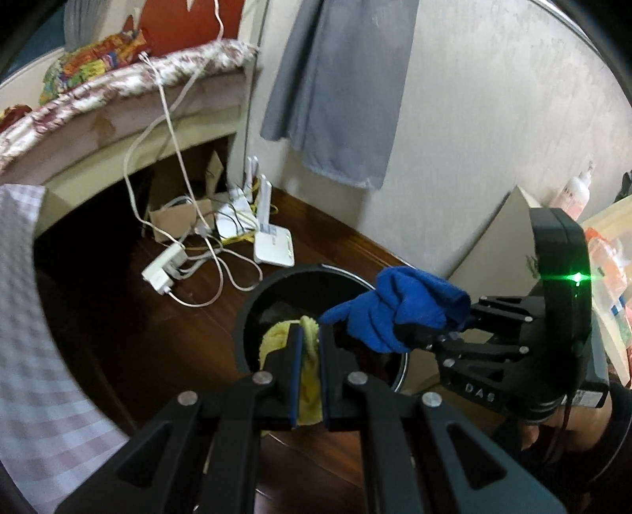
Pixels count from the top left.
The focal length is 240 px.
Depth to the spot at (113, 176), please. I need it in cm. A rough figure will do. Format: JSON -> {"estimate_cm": 39}
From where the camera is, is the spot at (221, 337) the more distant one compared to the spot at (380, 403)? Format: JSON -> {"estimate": true}
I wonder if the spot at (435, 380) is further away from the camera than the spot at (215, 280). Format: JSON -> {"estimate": false}
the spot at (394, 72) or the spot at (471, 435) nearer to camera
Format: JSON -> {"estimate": "spot at (471, 435)"}
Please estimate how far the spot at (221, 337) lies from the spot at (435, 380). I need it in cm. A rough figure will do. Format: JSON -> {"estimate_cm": 45}
